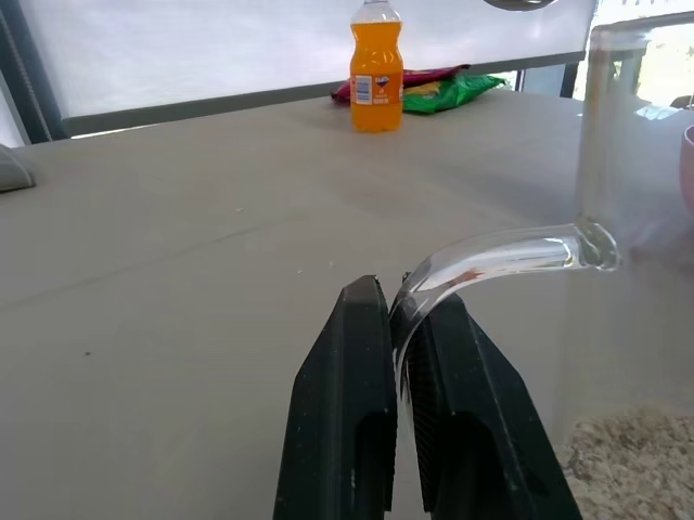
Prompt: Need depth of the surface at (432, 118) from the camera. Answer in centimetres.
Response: about 56.1 cm

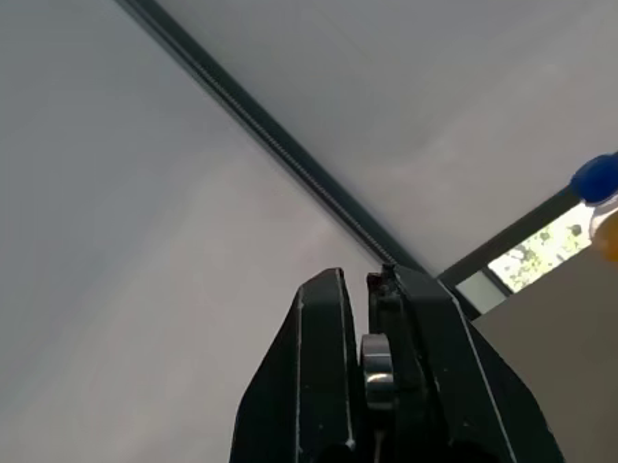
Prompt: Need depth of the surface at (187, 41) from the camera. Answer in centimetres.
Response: about 71.4 cm

